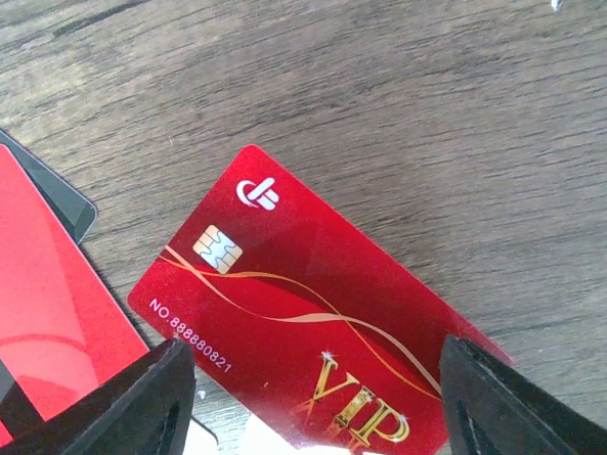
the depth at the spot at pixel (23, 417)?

0.113 metres.

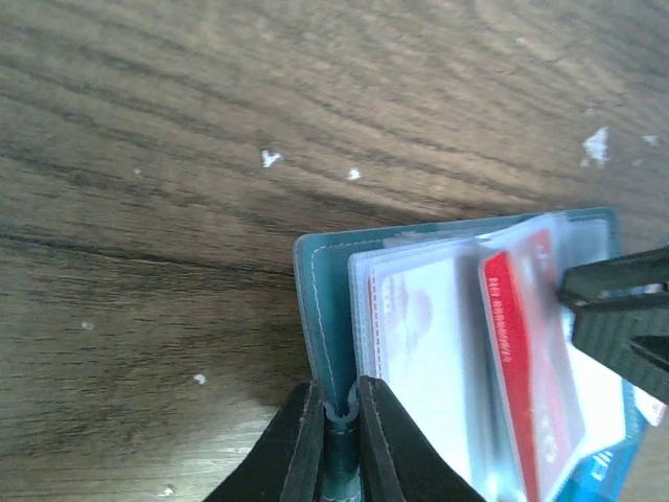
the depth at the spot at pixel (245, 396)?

0.114 metres.

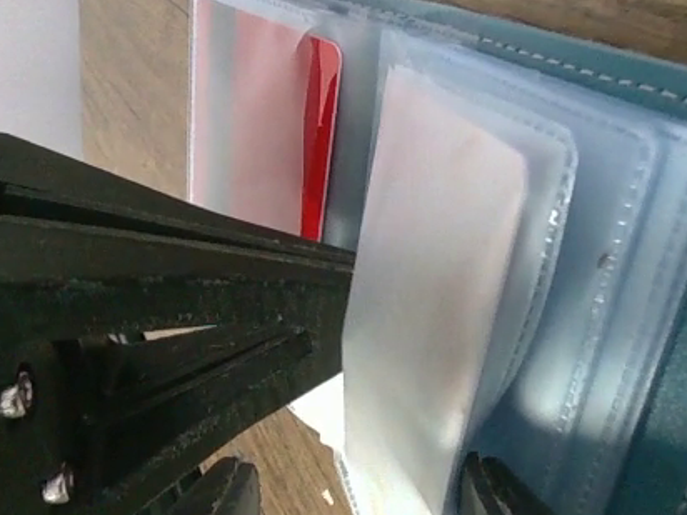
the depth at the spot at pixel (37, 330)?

0.092 metres.

